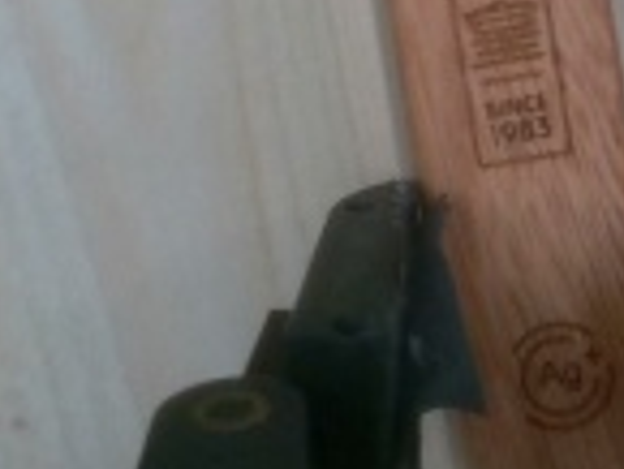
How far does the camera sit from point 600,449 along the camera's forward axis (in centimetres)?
8.8

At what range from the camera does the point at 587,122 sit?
0.276 ft

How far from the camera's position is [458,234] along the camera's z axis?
8.8 centimetres

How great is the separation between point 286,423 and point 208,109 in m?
0.058

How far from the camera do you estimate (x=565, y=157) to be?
0.085m

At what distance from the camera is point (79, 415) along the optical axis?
12.1cm

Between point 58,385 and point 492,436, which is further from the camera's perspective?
point 58,385

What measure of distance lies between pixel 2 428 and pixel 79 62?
4.6cm

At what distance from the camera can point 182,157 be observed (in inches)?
4.57

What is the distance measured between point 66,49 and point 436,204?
54 millimetres

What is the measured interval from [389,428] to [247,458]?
0.041 ft

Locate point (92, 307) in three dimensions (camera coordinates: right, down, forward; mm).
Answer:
(-26, 9, 120)

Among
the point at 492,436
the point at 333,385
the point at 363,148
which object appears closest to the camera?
the point at 333,385

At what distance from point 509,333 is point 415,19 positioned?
3.1 cm

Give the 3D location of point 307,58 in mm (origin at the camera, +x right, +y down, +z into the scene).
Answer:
(0, -21, 112)

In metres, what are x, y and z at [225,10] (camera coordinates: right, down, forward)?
(-0.010, -0.027, 0.114)

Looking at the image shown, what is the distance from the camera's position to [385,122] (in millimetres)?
111

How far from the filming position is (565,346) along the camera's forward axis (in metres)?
0.087

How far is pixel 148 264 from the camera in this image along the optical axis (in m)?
0.118

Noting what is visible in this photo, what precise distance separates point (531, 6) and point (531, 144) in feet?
0.042

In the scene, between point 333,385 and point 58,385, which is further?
point 58,385

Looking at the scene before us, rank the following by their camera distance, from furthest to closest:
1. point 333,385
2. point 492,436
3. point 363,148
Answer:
1. point 363,148
2. point 492,436
3. point 333,385
